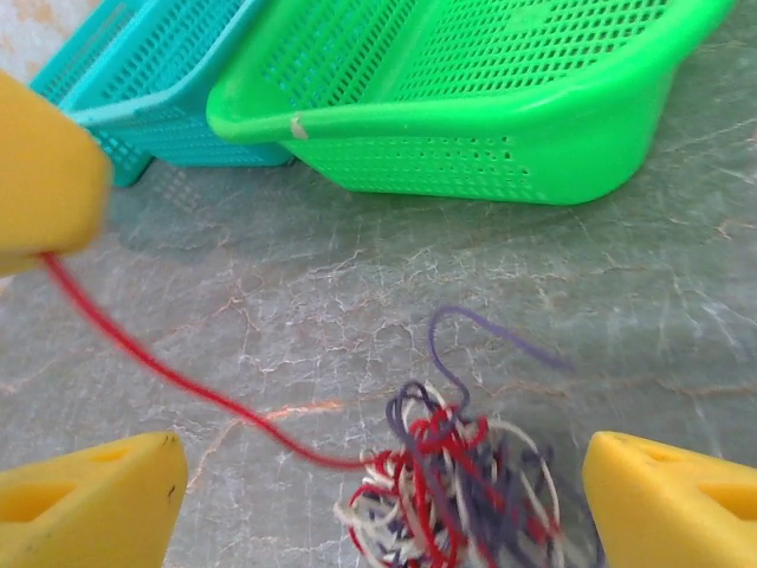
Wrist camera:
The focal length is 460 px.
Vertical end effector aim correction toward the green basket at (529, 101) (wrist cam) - Up.
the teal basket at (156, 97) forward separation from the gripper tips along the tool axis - 23.9 cm.
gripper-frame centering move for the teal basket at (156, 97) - 14.2 cm left; 5.0 cm up.
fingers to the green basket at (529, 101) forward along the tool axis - 8.2 cm.
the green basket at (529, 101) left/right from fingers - 4.4 cm right.
